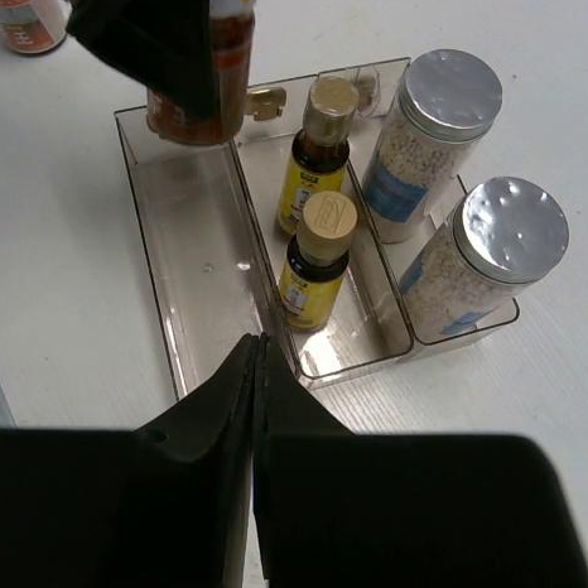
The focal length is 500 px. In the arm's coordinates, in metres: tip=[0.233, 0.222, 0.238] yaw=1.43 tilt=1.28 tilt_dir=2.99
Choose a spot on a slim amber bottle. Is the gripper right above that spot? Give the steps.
Slim amber bottle: pixel (321, 149)
Where the gripper would land: (252, 434)
Offset right in the picture: about 0.035 m
Offset up in the picture: about 0.150 m
Picture right, in the arm's axes = (cos(yaw), sin(yaw)) = (cos(1.43), sin(1.43)) = (0.140, 0.990)
Picture up, in the arm's axes = (-sin(yaw), cos(yaw)) = (-0.990, 0.140)
Move = offset right * picture right + offset up * picture up = 0.035 * (0.140, 0.990) + 0.150 * (-0.990, 0.140) = (-0.144, 0.056) m
New position = tip + move = (0.233, 0.222) + (-0.144, 0.056) = (0.089, 0.278) m
Length of the move = sqrt((-0.144)^2 + 0.056^2) = 0.155 m
Lined up (within 0.02 m)? 0.155 >= 0.02, so no
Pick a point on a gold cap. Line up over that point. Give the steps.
Gold cap: pixel (332, 102)
Where the gripper would land: (252, 434)
Offset right in the picture: about 0.037 m
Offset up in the picture: about 0.156 m
Picture right, in the arm's axes = (cos(yaw), sin(yaw)) = (cos(1.43), sin(1.43)) = (0.140, 0.990)
Picture up, in the arm's axes = (-sin(yaw), cos(yaw)) = (-0.990, 0.140)
Move = offset right * picture right + offset up * picture up = 0.037 * (0.140, 0.990) + 0.156 * (-0.990, 0.140) = (-0.149, 0.058) m
New position = tip + move = (0.233, 0.222) + (-0.149, 0.058) = (0.084, 0.280) m
Length of the move = sqrt((-0.149)^2 + 0.058^2) = 0.160 m
Lined up before moving (within 0.02 m)? 0.160 >= 0.02, so no
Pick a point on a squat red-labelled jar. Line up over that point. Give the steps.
Squat red-labelled jar: pixel (25, 10)
Where the gripper would land: (252, 434)
Offset right in the picture: about -0.206 m
Offset up in the picture: about 0.339 m
Picture right, in the arm's axes = (cos(yaw), sin(yaw)) = (cos(1.43), sin(1.43)) = (0.140, 0.990)
Picture up, in the arm's axes = (-sin(yaw), cos(yaw)) = (-0.990, 0.140)
Move = offset right * picture right + offset up * picture up = -0.206 * (0.140, 0.990) + 0.339 * (-0.990, 0.140) = (-0.364, -0.156) m
New position = tip + move = (0.233, 0.222) + (-0.364, -0.156) = (-0.131, 0.066) m
Length of the move = sqrt((-0.364)^2 + (-0.156)^2) = 0.396 m
Lined up before moving (within 0.02 m)? 0.396 >= 0.02, so no
